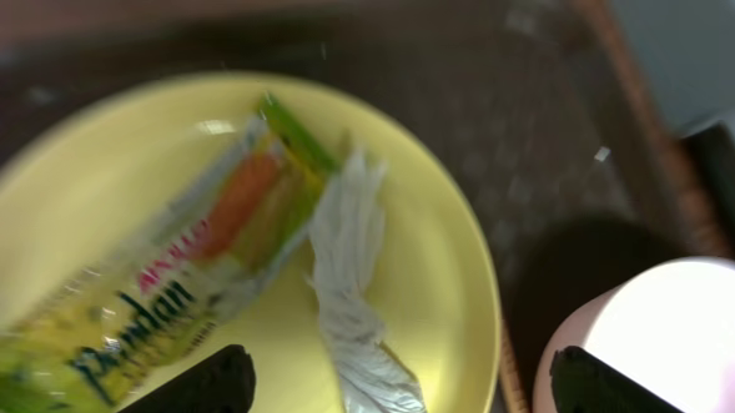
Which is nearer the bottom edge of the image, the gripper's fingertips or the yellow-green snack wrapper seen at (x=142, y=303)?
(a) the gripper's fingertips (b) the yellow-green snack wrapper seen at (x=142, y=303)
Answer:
(a) the gripper's fingertips
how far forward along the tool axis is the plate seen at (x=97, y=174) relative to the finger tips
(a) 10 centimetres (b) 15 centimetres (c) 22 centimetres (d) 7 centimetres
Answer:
(d) 7 centimetres
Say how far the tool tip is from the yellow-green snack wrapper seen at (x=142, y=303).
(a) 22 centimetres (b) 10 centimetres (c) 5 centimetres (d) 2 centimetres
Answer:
(b) 10 centimetres
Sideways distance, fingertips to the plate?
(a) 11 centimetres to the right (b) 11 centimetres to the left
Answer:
(b) 11 centimetres to the left
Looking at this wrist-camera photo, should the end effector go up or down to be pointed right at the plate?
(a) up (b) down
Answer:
(a) up
